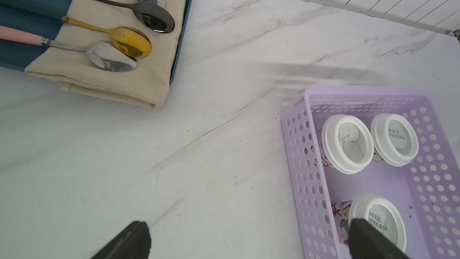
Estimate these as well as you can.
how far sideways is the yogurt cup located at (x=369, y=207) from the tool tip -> Right: 147 mm.
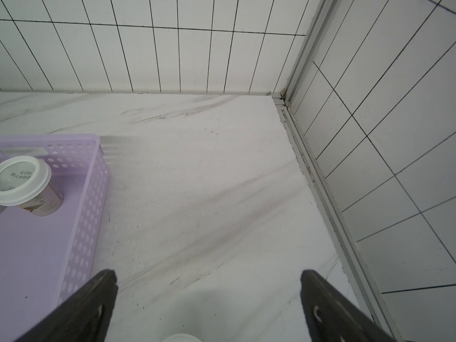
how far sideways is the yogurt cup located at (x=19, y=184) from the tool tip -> Left: 269 mm.
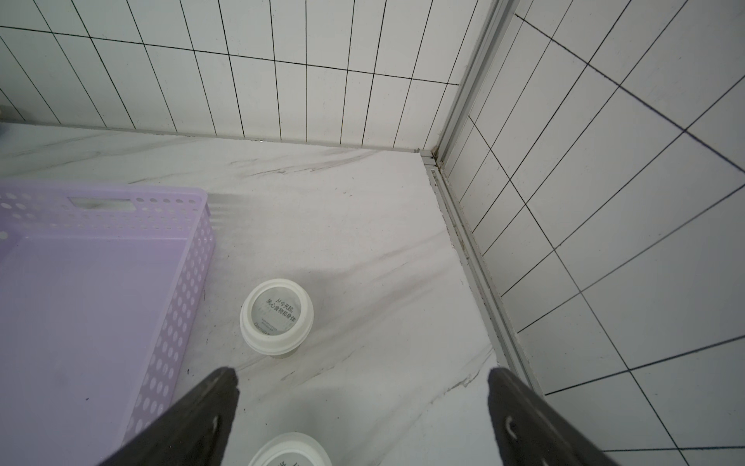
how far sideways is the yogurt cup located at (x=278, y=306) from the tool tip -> Left: 91 mm.
